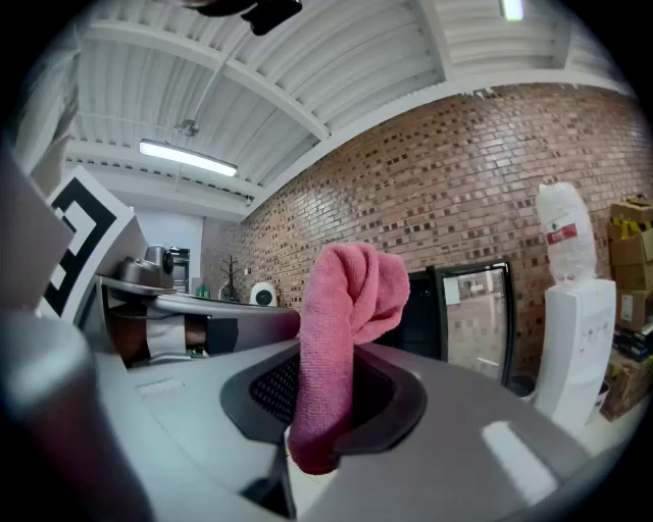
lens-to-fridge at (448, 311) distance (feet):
1.7
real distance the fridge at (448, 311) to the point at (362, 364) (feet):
2.2
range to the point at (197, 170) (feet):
5.7
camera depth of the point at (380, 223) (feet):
3.7
